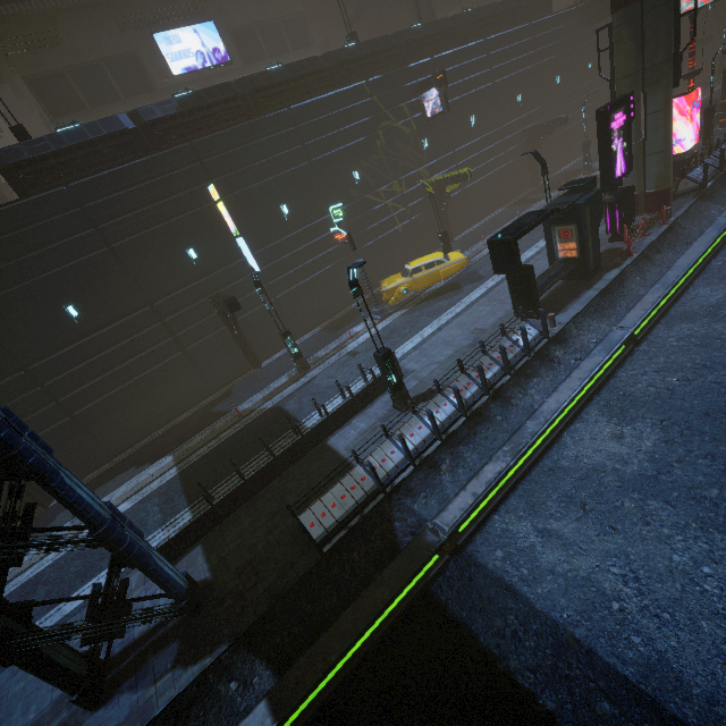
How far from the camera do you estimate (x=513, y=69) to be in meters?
29.5

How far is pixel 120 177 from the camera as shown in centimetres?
1705

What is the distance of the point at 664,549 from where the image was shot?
7.75 metres

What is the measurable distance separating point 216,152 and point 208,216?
3.26 metres

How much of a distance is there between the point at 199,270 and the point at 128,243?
3.36 meters

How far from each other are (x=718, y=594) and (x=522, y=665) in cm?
391

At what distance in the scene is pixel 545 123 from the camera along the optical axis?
29.8 meters

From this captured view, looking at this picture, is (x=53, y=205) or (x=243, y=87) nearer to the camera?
(x=53, y=205)

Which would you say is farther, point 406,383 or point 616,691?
point 406,383

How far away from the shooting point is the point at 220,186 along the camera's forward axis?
63.8 feet

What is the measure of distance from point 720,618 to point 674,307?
1151 centimetres

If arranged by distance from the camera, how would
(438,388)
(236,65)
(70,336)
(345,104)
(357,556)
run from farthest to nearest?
(236,65)
(345,104)
(70,336)
(438,388)
(357,556)

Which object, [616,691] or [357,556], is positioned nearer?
[616,691]

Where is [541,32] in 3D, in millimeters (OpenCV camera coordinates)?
(15112, -27969, 30703)

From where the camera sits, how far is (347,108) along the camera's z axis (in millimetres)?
22453

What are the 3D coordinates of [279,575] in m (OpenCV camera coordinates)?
(-2.18, 5.57, 9.51)

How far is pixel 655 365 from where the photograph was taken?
12016 mm

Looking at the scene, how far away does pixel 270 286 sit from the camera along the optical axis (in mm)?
22062

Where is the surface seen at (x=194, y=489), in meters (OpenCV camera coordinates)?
(-6.58, 4.94, 14.18)

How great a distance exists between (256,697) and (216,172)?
21.4 m

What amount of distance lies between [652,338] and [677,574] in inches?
345

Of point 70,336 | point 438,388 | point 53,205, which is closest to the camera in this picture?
point 438,388

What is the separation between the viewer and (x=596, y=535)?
846 cm
